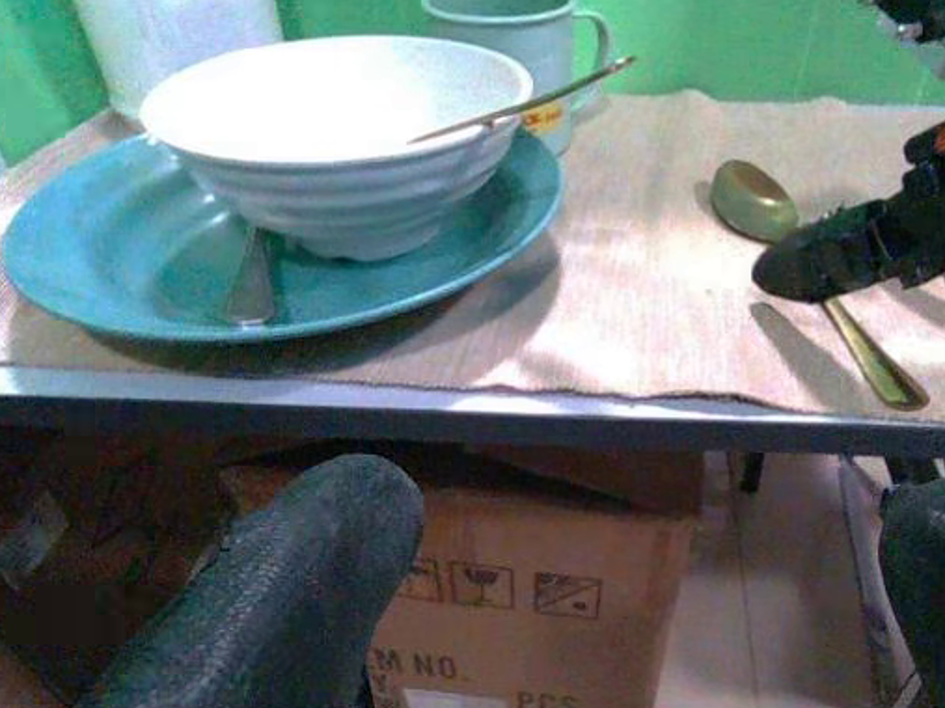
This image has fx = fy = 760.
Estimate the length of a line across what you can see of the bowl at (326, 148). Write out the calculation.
Physical size ≈ 12.1 cm
Opposite edges: (170, 148), (507, 148)
Size in the image = 507 - 170 = 337 px
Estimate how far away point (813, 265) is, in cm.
30.1
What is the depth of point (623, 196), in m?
0.407
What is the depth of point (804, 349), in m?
0.310
